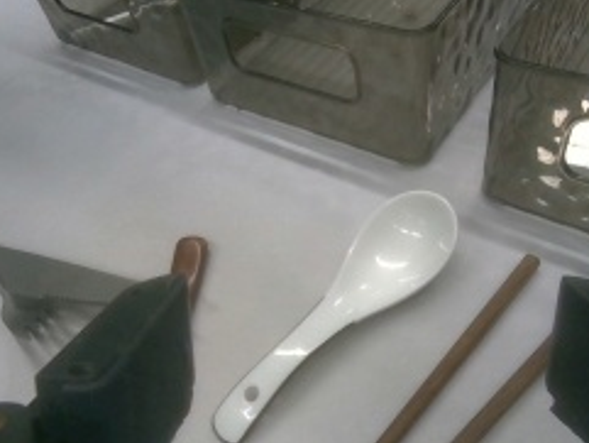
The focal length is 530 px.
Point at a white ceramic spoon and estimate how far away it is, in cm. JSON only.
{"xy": [399, 250], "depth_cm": 24.8}
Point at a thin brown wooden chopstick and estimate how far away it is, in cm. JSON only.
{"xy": [431, 385], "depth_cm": 20.6}
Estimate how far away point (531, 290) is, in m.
0.228
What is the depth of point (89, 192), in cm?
30.3
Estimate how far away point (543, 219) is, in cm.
24.9
